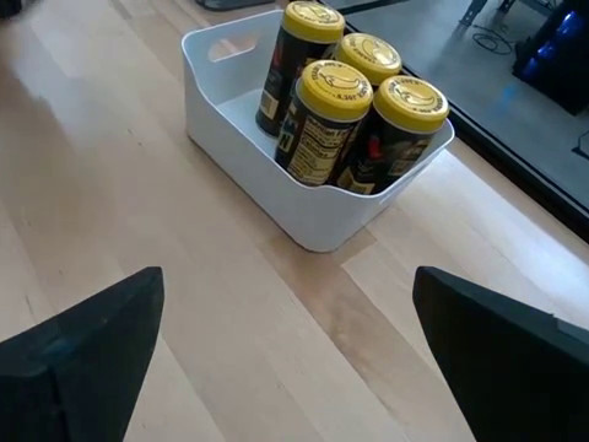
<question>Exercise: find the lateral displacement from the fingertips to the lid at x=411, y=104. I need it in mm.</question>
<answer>Right: 91 mm</answer>
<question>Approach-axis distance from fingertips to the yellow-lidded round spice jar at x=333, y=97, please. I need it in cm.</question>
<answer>16.1 cm</answer>
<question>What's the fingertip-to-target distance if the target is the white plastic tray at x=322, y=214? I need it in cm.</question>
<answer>16.7 cm</answer>
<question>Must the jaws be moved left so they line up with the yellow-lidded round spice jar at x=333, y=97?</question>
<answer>No</answer>
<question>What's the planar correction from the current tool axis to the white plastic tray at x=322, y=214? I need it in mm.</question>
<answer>Right: 35 mm, down: 36 mm</answer>
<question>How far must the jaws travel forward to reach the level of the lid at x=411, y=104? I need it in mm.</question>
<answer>172 mm</answer>
